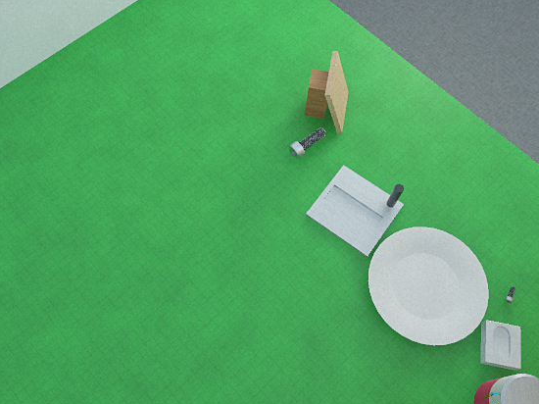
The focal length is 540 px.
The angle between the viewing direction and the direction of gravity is 23 deg.
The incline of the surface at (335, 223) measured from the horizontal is 0 deg.
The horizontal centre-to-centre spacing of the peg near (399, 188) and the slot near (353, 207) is 6.7 cm.
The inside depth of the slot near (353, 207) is 0.7 cm.
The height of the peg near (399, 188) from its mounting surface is 6.6 cm.
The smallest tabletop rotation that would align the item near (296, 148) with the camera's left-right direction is 38 deg.
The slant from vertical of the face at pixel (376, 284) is 74 deg.
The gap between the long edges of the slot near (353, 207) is 3.4 cm.
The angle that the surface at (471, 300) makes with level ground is 17 deg.
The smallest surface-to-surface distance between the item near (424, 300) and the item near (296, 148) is 21.0 cm.
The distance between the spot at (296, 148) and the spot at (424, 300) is 33.8 cm.
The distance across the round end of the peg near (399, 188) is 1.5 cm.
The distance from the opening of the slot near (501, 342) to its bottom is 0.7 cm.
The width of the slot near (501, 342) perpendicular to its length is 2.7 cm.
